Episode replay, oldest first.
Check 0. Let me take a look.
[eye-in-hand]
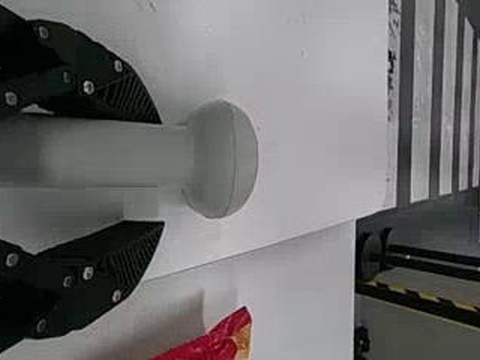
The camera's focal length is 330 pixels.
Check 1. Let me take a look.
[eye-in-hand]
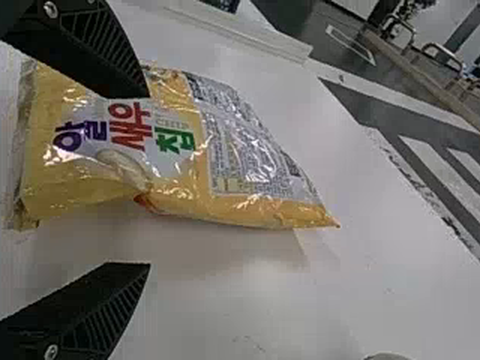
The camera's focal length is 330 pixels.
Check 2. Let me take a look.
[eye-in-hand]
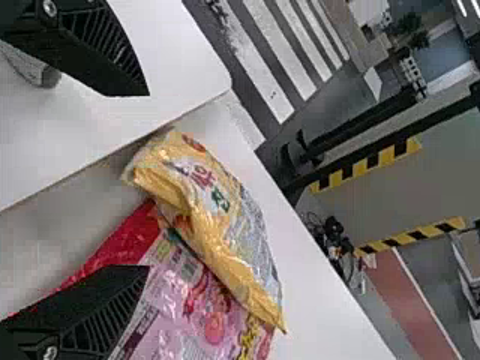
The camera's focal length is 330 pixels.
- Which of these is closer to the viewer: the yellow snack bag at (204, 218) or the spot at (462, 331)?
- the yellow snack bag at (204, 218)
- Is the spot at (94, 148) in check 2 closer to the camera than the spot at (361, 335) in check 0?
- yes
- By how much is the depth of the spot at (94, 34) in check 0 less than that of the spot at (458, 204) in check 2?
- 1787 mm
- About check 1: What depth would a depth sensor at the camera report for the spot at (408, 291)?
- 317 mm
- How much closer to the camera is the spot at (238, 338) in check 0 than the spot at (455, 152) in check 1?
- 3433 mm
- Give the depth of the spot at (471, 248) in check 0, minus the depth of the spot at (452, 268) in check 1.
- 4477 mm
